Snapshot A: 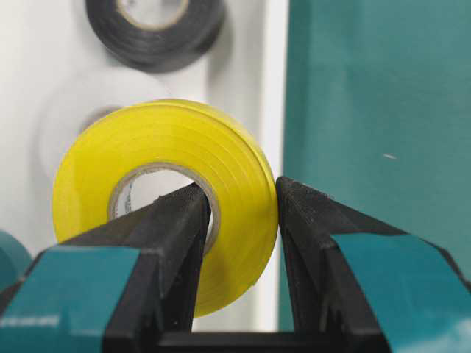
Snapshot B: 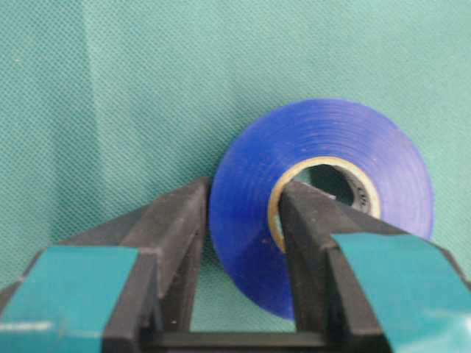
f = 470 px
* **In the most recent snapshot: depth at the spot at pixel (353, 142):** 13.6 centimeters
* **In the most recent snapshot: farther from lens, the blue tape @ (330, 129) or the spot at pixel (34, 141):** the spot at pixel (34, 141)
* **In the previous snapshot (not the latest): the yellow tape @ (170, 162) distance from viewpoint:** 13.4 centimeters
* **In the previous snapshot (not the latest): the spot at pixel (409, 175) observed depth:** 23.9 centimeters
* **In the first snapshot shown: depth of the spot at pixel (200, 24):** 23.2 centimeters
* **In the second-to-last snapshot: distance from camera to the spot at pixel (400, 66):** 24.5 centimeters
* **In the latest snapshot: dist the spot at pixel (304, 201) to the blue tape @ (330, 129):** 2.9 centimeters
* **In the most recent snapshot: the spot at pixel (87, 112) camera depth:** 15.9 centimeters
